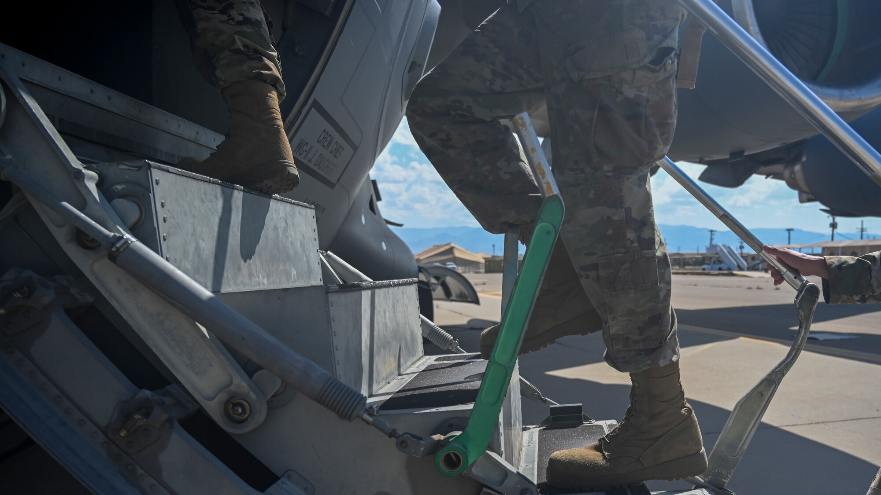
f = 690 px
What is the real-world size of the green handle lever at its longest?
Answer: It measures roughly 50 cm.
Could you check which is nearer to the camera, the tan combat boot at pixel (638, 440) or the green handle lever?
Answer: The green handle lever sits closer.
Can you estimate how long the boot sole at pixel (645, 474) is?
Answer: My estimate is 31 cm.
